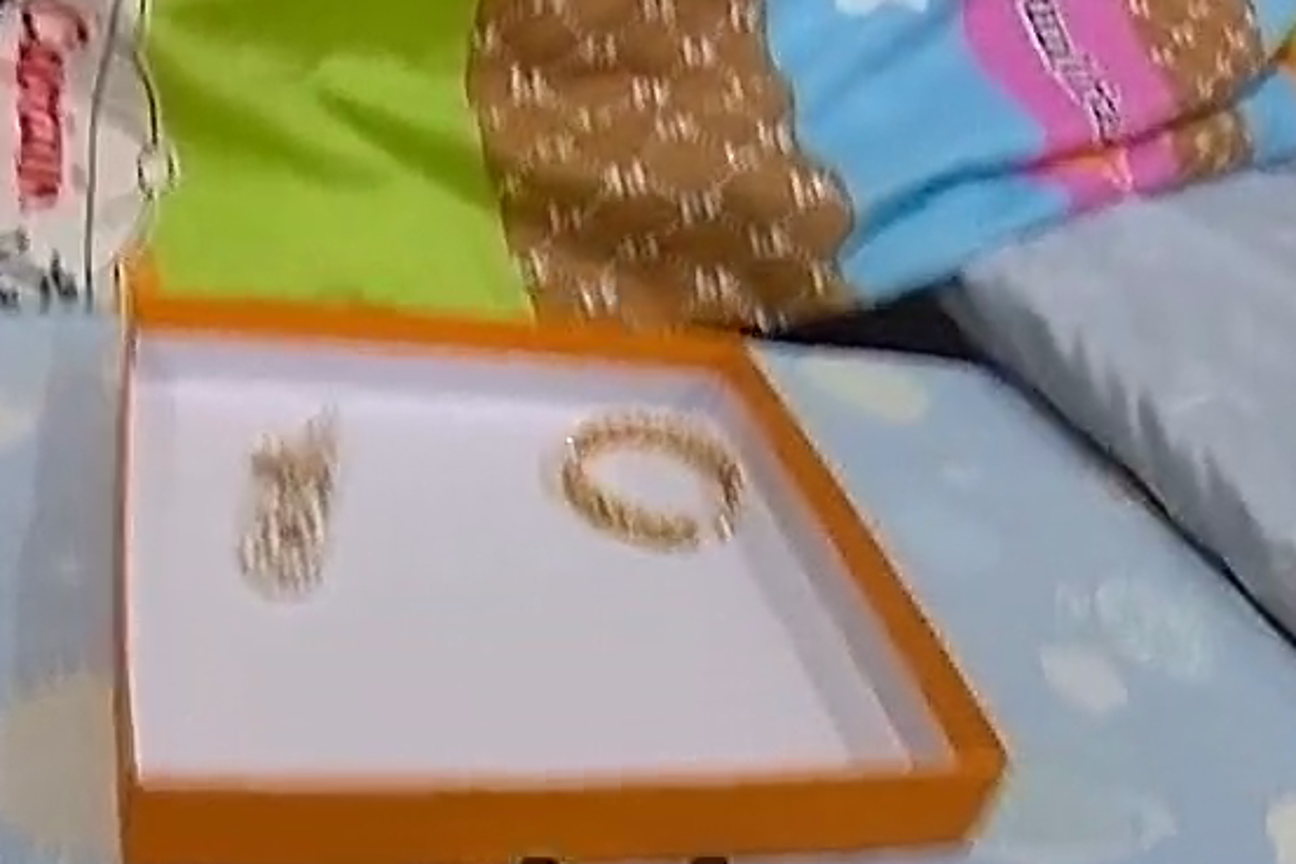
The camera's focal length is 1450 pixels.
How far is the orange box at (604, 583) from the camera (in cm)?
39.9
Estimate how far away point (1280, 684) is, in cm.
45.8
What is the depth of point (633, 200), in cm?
57.8
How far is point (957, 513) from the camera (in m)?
0.499
